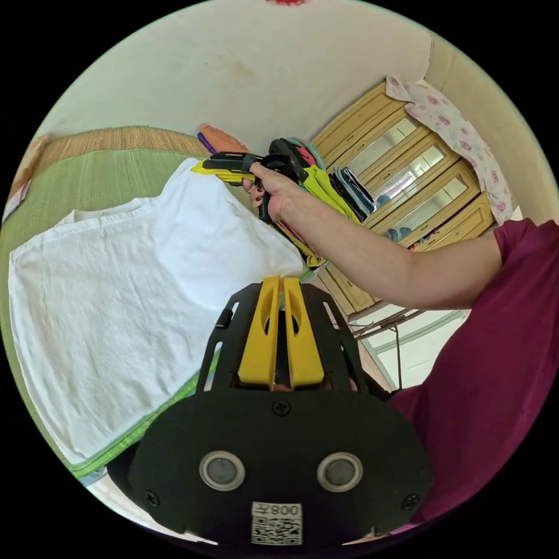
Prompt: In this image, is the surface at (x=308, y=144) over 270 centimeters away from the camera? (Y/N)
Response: N.

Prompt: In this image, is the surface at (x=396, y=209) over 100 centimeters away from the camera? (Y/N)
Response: Y.

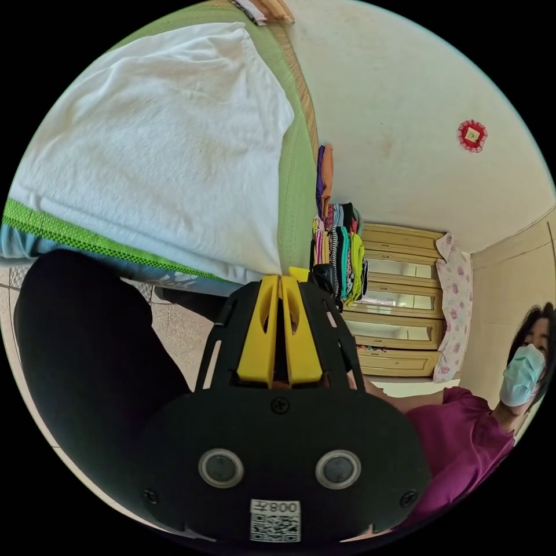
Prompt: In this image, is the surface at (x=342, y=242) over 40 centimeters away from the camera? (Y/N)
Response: Y.

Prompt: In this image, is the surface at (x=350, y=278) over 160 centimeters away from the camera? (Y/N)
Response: N.

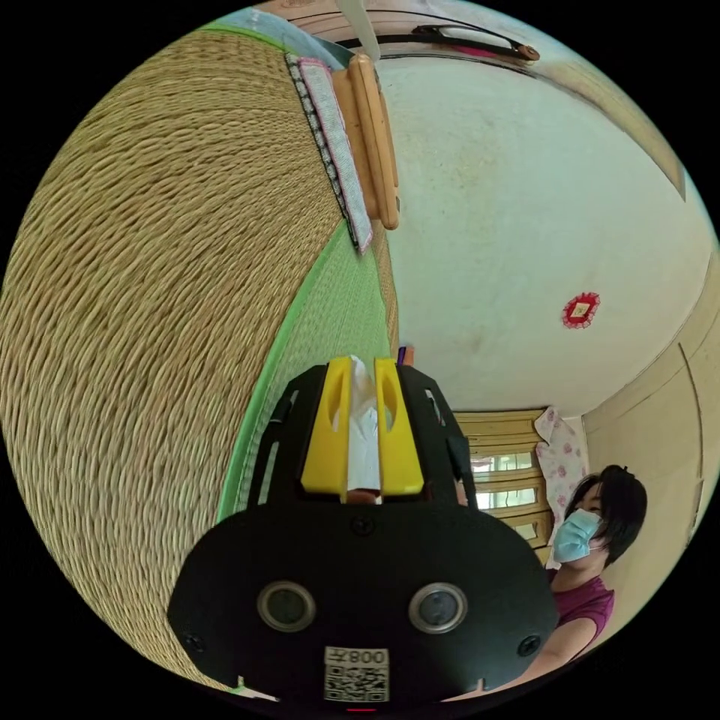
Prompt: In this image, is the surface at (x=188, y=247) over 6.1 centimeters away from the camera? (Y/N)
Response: Y.

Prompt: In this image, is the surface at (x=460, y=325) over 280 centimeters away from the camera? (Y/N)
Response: N.

